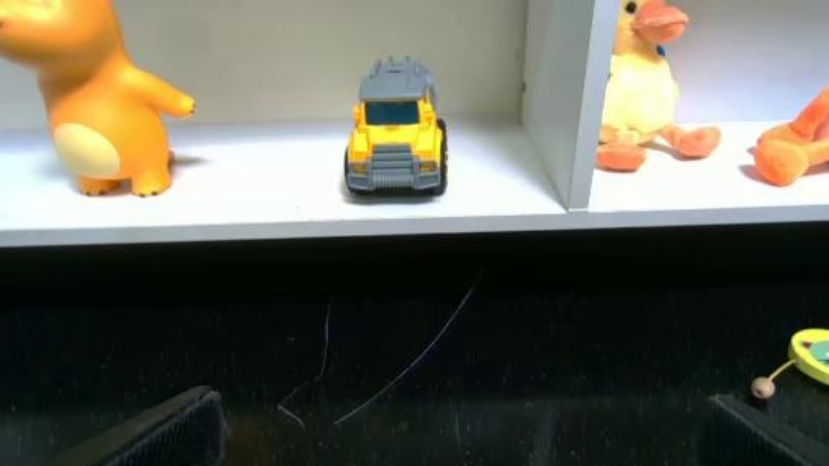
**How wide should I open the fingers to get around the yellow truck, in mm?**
~55 mm

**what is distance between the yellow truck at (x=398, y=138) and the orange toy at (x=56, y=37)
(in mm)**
~192 mm

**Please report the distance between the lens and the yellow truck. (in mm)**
~284 mm

